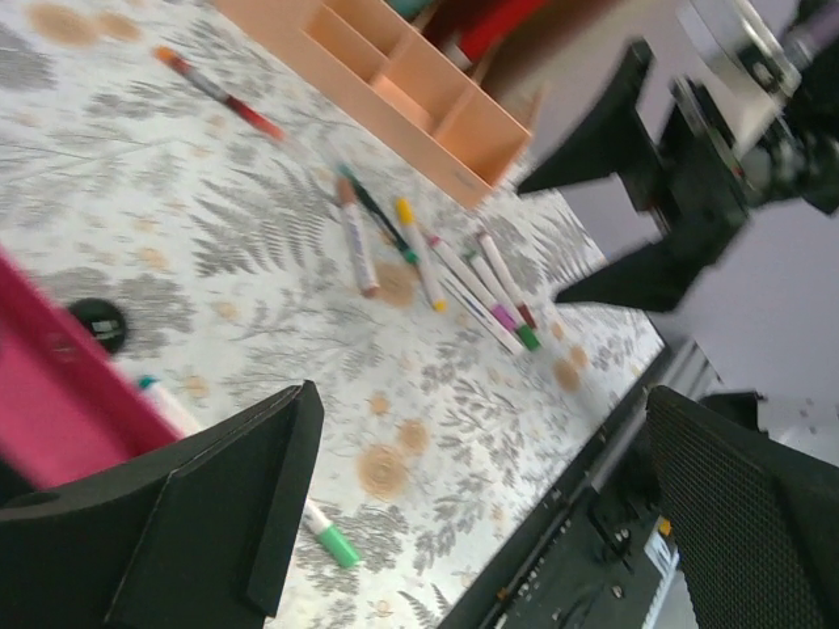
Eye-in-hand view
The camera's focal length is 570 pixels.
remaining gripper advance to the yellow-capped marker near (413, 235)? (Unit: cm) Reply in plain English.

It's 34.0 cm.

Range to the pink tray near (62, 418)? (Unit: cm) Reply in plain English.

Somewhere near 24.7 cm.

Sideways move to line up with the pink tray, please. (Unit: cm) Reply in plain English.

18.6 cm to the left, roughly.

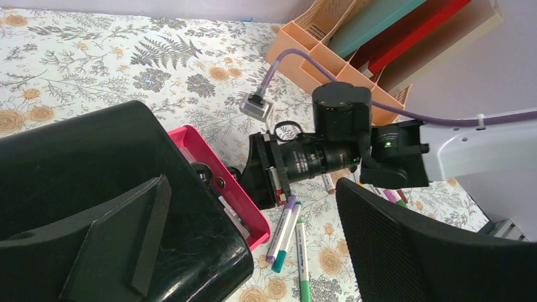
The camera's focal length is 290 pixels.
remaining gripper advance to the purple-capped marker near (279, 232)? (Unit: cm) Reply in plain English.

It's 10.0 cm.

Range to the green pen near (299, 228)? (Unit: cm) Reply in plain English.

Somewhere near 46.7 cm.

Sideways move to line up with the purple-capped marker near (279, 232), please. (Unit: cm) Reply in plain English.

4.1 cm to the right, roughly.

